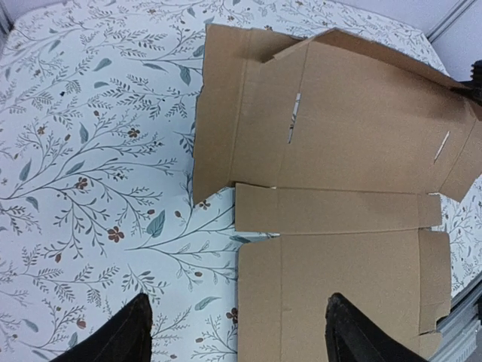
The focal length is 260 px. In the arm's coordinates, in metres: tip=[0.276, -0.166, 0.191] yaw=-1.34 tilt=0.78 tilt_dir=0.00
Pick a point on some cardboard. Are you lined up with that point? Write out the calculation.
Cardboard: at (334, 131)
Going straight down, the gripper lands at: (201, 277)
Error right in the picture ≈ 0.134 m
Error up in the picture ≈ 0.156 m
Picture right, in the arm's axes = (cos(yaw), sin(yaw)) = (cos(-1.34), sin(-1.34)) = (0.229, -0.973)
Picture up, in the arm's axes = (-sin(yaw), cos(yaw)) = (0.973, 0.229)
Move = error right × picture right + error up × picture up = 0.134 × (0.229, -0.973) + 0.156 × (0.973, 0.229) = (0.182, -0.095) m
New position = tip + move = (0.276, -0.166) + (0.182, -0.095) = (0.458, -0.261) m
Distance to move = √(0.182² + (-0.095)²) = 0.205 m
Lined up (within 0.02 m)? 0.205 ≥ 0.02, so no
